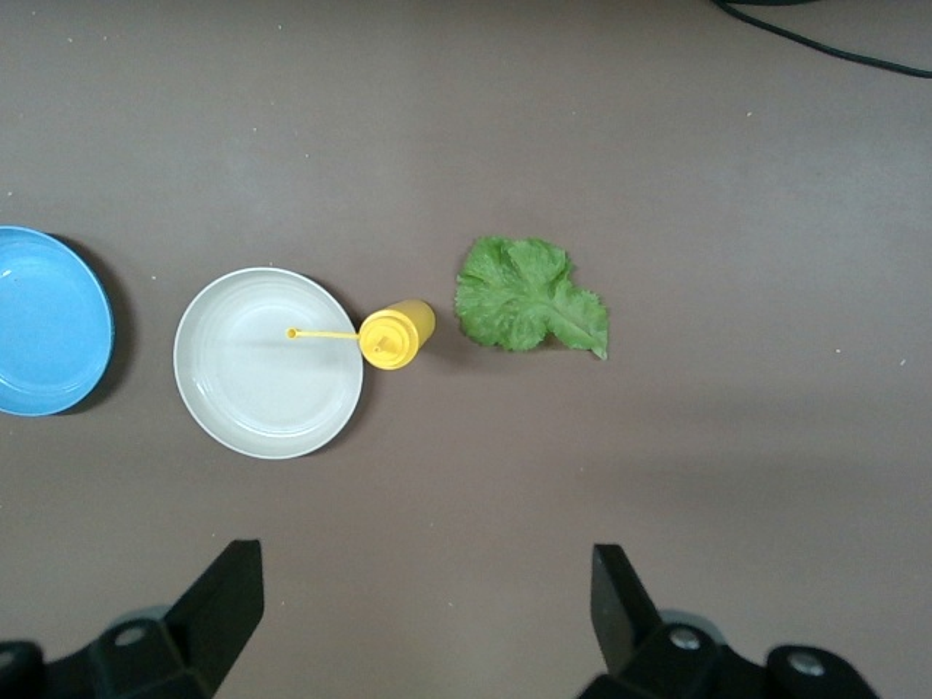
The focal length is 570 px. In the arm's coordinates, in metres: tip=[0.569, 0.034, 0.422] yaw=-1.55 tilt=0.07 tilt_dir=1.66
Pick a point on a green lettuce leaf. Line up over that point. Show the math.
Green lettuce leaf: pixel (519, 297)
Spot straight below the gripper: (482, 359)
Offset right in the image ≈ 0.038 m
Offset up in the image ≈ 0.063 m
Image right, in the arm's axes = (cos(yaw), sin(yaw)) = (cos(-1.55), sin(-1.55)) = (0.021, -1.000)
Image up, in the arm's axes = (-sin(yaw), cos(yaw)) = (1.000, 0.021)
Move = offset right × image right + offset up × image up = 0.038 × (0.021, -1.000) + 0.063 × (1.000, 0.021) = (0.064, -0.037) m
Target = tip + move = (0.569, 0.034) + (0.064, -0.037) = (0.633, -0.003) m
Length of the move = √(0.064² + (-0.037)²) = 0.074 m
Lined up before moving (within 0.02 m)? 0.074 ≥ 0.02, so no
